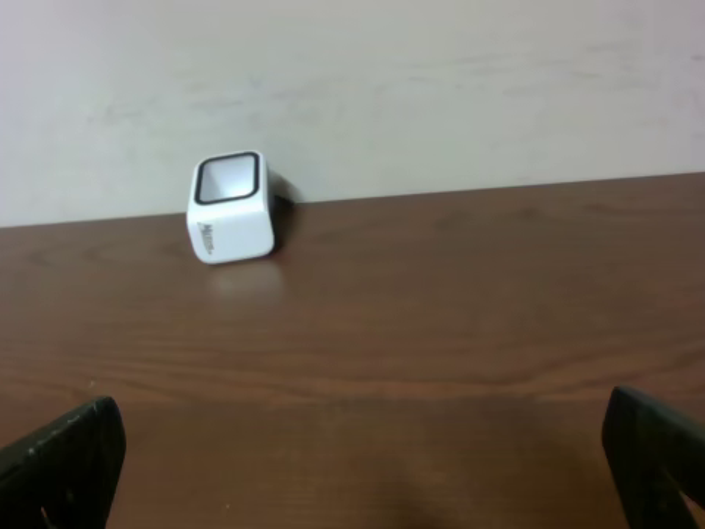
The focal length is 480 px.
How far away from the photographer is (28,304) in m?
0.517

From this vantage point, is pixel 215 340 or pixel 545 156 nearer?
pixel 215 340

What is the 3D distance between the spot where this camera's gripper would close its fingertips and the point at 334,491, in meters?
0.205

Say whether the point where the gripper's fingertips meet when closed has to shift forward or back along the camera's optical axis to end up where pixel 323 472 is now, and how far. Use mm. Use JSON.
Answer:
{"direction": "forward", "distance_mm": 192}

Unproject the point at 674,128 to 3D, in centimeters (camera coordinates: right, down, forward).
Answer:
(37.2, -15.7, 54.1)

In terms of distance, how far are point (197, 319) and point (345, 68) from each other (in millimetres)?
328

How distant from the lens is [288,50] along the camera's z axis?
21.65 inches

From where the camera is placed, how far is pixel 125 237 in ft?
2.083

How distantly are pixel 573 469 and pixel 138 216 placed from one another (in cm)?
63.5

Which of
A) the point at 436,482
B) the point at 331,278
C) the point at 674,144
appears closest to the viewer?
the point at 436,482

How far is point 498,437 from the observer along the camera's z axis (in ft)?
0.943

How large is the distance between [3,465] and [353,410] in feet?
0.890

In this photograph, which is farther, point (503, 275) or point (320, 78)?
point (320, 78)

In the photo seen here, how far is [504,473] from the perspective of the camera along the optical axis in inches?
10.49

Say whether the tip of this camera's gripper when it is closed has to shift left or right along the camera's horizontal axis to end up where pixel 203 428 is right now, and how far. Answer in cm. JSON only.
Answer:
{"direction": "left", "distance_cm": 10.4}

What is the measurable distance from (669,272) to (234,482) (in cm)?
37.6

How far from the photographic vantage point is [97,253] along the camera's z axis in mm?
606

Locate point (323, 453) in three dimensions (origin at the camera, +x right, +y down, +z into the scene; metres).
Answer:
(-0.018, 0.118, 0.298)

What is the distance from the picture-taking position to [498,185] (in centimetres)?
60.1

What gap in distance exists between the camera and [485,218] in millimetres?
532

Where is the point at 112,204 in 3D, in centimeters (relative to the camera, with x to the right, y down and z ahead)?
(-34.8, -8.6, 69.1)

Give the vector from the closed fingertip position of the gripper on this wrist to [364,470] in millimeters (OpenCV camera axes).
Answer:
(7, 88, 188)

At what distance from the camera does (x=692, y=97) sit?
0.523 metres

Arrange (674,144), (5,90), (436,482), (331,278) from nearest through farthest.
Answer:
(436,482)
(331,278)
(674,144)
(5,90)

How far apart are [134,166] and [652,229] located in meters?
0.631

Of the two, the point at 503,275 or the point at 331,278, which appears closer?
the point at 503,275

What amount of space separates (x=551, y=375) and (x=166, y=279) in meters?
0.395
